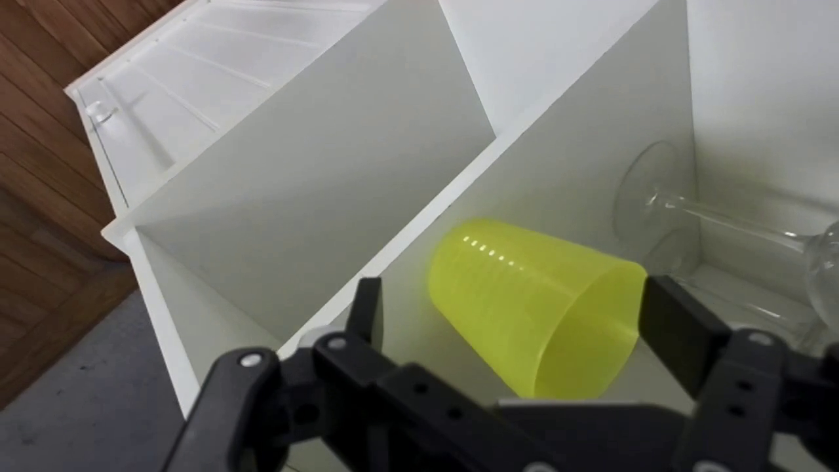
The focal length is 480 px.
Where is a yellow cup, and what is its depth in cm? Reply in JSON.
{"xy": [537, 297], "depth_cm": 19.5}
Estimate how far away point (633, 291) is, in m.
0.210
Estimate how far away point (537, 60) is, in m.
0.442
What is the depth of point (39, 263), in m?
1.127
